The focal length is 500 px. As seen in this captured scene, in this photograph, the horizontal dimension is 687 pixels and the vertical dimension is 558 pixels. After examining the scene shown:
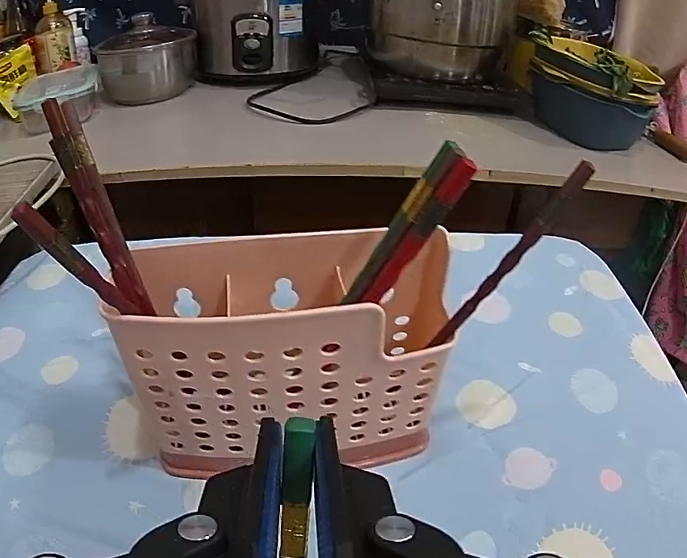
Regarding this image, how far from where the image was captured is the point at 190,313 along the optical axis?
0.296 meters

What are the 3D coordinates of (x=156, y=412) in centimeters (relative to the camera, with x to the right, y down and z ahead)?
(-10.8, 7.7, 26.6)

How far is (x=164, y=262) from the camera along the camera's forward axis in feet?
0.879

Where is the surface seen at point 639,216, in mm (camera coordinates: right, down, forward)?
(565, -122, 818)

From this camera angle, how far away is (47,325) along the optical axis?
1.333 ft

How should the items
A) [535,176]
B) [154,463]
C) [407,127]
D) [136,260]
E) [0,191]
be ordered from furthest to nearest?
[407,127]
[535,176]
[0,191]
[154,463]
[136,260]

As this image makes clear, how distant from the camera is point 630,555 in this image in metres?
0.258

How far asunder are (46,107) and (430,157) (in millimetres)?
513

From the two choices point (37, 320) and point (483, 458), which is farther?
point (37, 320)

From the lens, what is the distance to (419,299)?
12.28 inches

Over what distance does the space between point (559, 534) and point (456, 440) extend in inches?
4.04

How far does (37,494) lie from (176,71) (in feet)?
2.389

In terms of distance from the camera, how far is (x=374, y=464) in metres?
0.318

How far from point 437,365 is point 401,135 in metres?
0.484

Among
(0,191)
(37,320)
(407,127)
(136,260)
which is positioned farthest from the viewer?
(407,127)

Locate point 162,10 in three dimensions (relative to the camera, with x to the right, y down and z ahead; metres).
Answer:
(-0.409, -0.641, 0.991)

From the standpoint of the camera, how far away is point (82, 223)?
0.746 metres

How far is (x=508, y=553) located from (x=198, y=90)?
0.848m

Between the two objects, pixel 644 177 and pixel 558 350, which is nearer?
pixel 558 350

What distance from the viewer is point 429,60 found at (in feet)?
2.457

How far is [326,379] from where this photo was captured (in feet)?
0.846

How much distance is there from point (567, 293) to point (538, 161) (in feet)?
0.882

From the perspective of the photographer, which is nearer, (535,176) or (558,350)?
(558,350)
